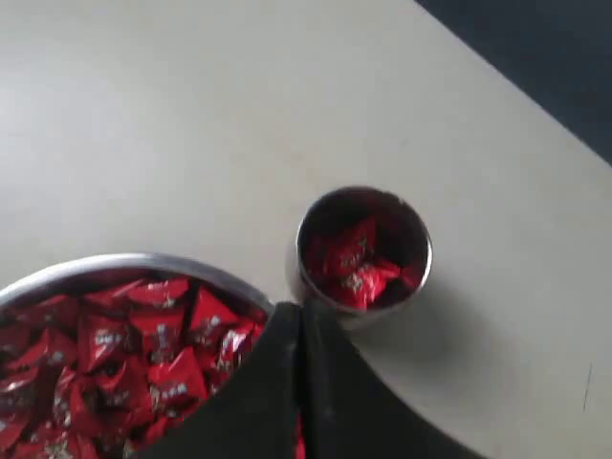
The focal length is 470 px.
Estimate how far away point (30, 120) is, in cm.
32.1
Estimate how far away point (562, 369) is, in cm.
28.4
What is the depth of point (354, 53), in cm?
35.3
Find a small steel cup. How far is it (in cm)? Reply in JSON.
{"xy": [403, 236], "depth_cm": 24.6}
